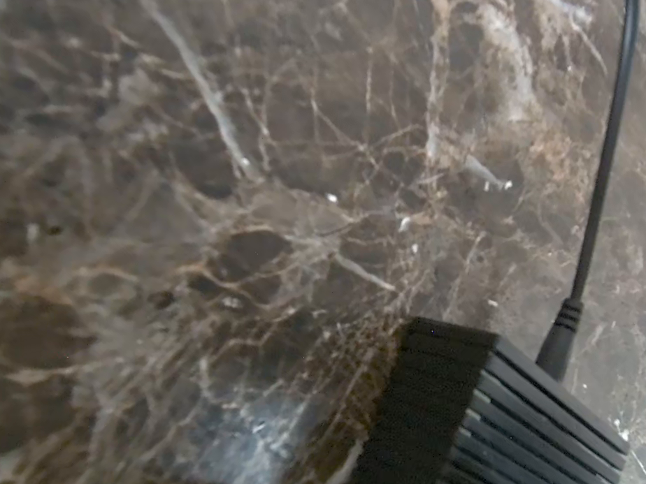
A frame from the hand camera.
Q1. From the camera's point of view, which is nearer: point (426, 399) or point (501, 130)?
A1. point (426, 399)

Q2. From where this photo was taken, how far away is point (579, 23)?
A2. 150 mm

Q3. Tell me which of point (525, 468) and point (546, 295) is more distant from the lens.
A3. point (546, 295)

